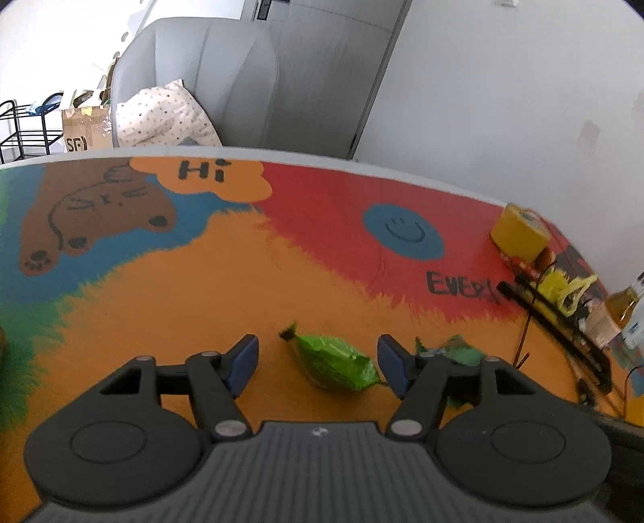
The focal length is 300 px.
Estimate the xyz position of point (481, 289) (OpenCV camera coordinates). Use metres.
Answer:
(0.165, 0.020, 0.273)

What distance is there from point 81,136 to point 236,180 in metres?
1.555

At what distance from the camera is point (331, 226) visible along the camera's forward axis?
0.274 meters

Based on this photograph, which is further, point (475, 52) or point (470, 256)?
point (475, 52)

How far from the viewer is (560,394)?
201 millimetres

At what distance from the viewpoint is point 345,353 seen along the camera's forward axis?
5.86 inches

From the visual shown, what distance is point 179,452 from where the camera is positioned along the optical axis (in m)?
0.048

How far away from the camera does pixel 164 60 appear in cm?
59.9

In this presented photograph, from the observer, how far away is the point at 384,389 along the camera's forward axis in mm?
174

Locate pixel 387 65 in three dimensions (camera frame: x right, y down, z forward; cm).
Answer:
(41.1, -121.5, 145.0)

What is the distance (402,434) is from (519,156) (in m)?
0.956

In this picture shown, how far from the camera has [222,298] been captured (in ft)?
0.624

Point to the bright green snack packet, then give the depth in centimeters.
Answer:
[334, 362], 14.4 centimeters

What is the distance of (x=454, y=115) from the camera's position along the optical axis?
97.7cm

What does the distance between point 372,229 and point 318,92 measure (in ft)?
5.324

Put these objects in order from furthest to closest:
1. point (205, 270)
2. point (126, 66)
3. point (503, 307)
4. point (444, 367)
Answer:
1. point (126, 66)
2. point (503, 307)
3. point (205, 270)
4. point (444, 367)

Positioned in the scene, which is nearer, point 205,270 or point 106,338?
point 106,338

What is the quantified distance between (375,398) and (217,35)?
0.924 m
